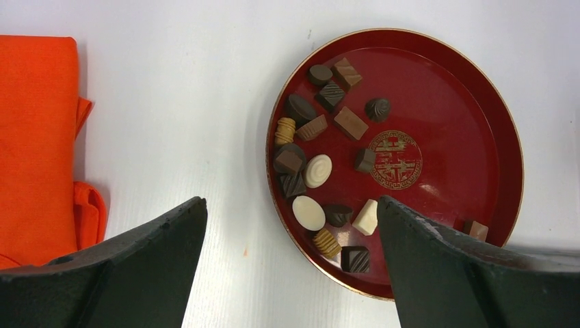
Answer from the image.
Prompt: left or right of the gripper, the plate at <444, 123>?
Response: right

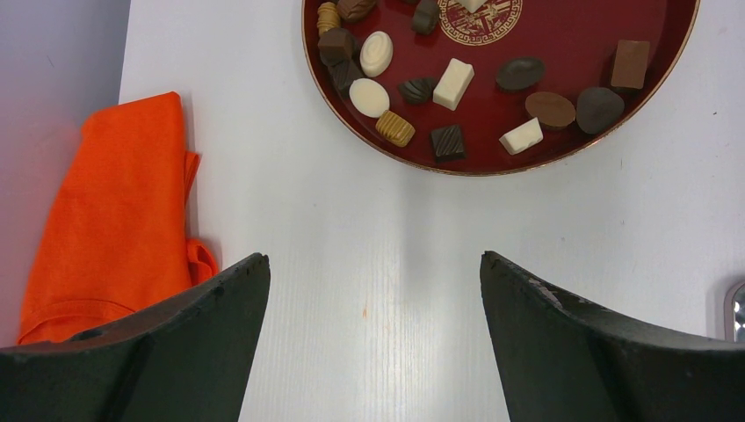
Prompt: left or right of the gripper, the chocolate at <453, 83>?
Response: right

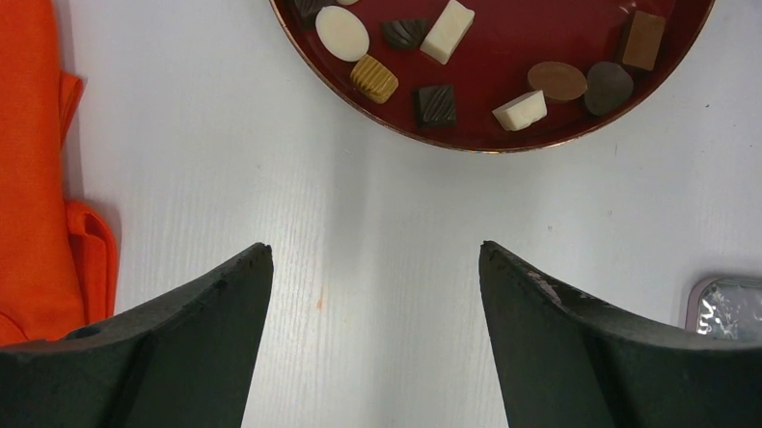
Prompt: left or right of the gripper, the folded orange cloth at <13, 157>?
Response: left

